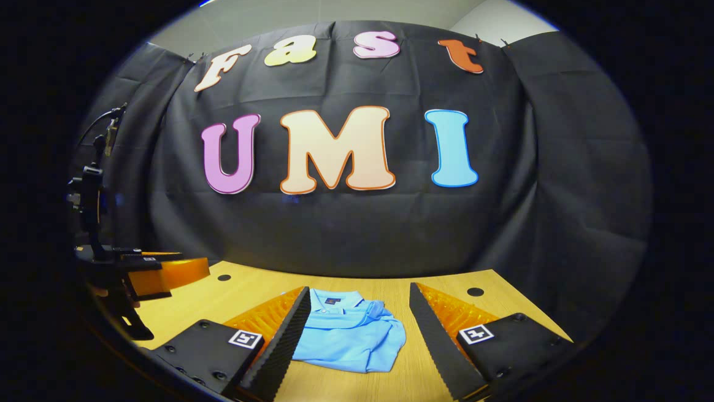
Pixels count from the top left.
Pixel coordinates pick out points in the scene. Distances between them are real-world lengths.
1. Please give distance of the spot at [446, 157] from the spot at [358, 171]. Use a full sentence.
The vector from the spot at [446, 157] to the spot at [358, 171] has a length of 11 inches.
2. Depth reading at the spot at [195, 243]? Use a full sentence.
Seen from the camera, the spot at [195, 243] lies at a depth of 22 inches.
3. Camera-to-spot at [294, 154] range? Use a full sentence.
As far as I can tell, the spot at [294, 154] is 22 inches from the camera.
